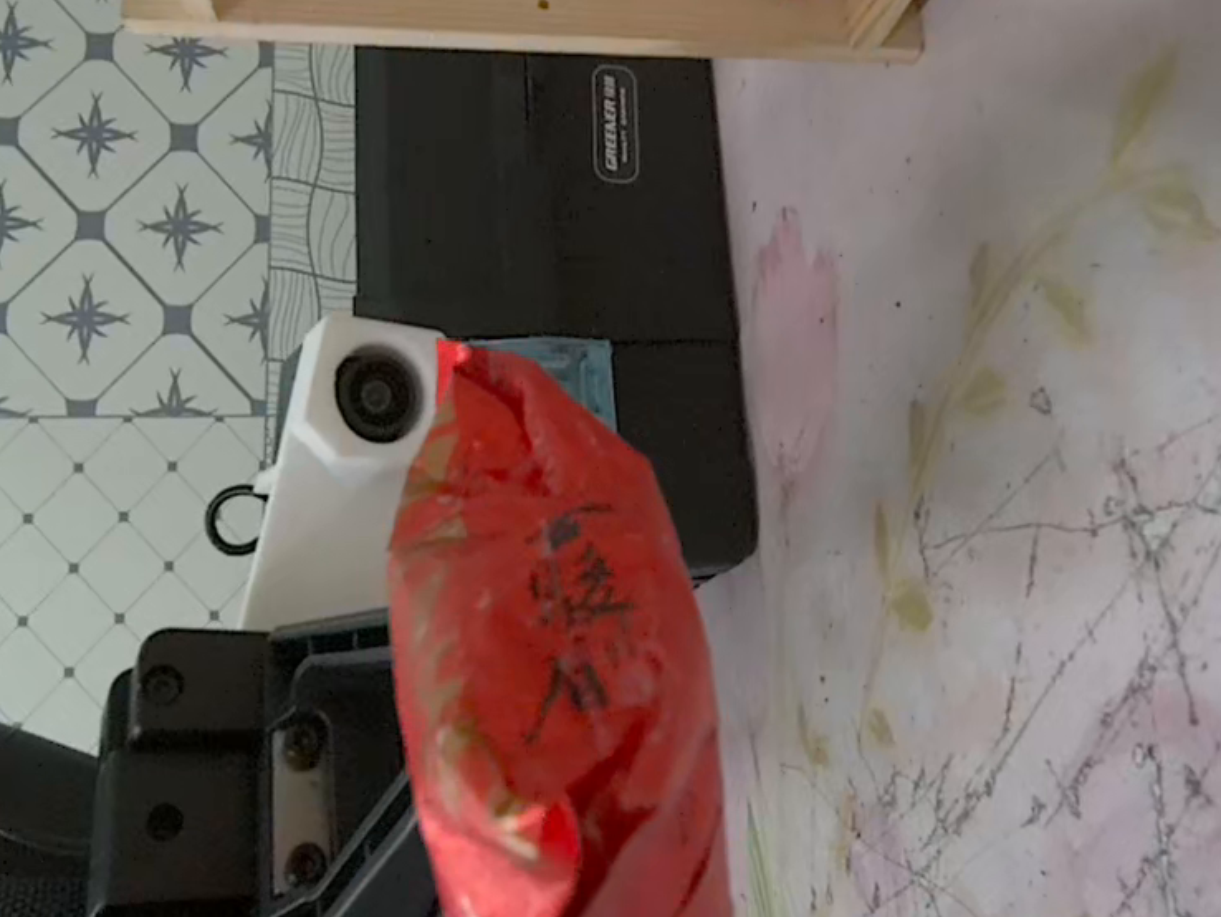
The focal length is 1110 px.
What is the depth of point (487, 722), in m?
0.099
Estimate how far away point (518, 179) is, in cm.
52.1
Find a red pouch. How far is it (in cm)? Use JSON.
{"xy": [548, 639], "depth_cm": 10.5}
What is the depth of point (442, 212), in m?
0.512
